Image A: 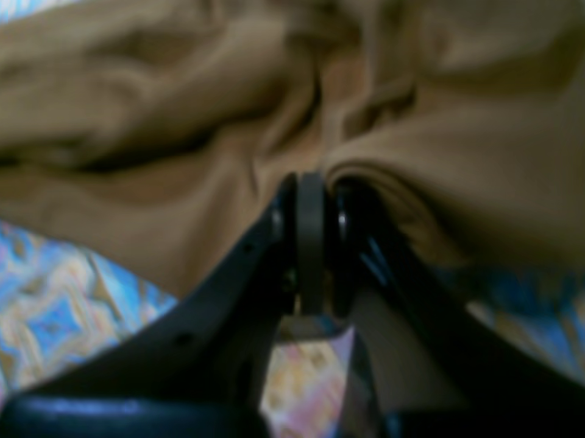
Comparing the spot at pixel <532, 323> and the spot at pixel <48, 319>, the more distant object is the spot at pixel <48, 319>.
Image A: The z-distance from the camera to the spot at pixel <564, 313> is 15.7 centimetres.
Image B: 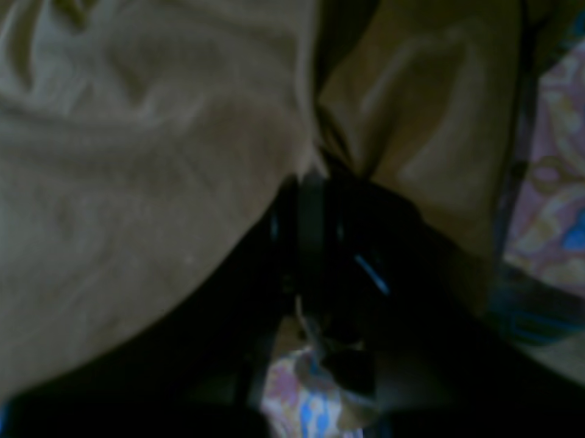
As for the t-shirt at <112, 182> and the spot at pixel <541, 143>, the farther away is the t-shirt at <112, 182>.
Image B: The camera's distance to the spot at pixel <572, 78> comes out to 10.1 centimetres.
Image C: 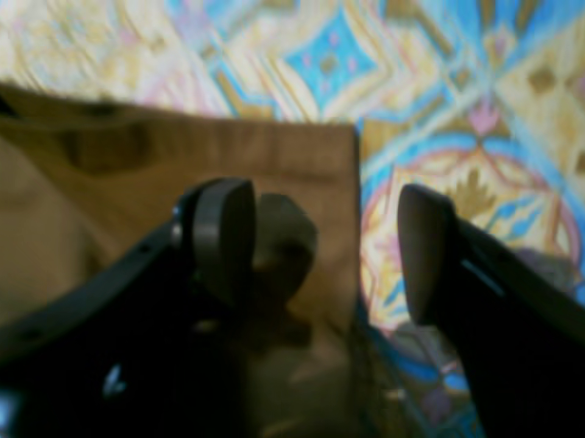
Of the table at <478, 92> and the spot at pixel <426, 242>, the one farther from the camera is the table at <478, 92>.
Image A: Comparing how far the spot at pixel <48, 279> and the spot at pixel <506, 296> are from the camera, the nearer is the spot at pixel <506, 296>.
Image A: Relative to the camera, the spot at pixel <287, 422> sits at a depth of 18.1 centimetres.
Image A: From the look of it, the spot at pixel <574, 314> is 15.8 centimetres from the camera.
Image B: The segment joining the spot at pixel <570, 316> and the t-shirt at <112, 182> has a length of 19.6 centimetres.
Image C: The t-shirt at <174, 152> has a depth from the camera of 12.5 centimetres.
